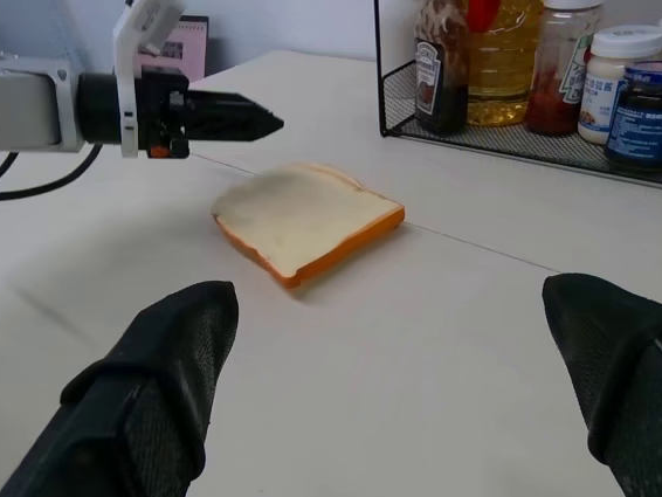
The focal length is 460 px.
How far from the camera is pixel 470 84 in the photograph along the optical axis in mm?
485

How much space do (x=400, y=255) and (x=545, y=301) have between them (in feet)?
0.792

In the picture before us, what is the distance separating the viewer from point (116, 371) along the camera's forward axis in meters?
0.066

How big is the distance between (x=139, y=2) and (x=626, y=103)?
1.232ft

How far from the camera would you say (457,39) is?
1.452 ft

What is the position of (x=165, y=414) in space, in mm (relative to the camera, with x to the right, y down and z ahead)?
(-24, 24, 68)

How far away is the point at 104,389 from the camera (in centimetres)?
6.3

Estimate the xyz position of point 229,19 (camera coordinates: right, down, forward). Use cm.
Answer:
(-20.1, -45.6, 92.3)

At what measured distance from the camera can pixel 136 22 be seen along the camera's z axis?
29.4cm

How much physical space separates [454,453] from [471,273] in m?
0.137

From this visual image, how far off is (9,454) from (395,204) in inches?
11.60

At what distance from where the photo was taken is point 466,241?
34.8 cm

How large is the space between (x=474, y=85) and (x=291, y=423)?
0.400m

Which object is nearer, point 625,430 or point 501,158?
point 625,430

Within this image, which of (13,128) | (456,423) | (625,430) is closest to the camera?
(625,430)

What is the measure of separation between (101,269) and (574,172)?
412 mm

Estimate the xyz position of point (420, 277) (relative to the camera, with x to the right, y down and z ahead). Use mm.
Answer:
(62, 20, 320)

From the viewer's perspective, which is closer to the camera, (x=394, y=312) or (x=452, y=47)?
(x=394, y=312)

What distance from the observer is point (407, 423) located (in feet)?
0.747

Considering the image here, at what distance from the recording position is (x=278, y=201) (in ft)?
1.308

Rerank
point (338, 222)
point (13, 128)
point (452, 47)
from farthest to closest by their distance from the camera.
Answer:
point (452, 47)
point (338, 222)
point (13, 128)

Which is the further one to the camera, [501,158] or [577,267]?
[501,158]

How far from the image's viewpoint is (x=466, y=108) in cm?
48.3
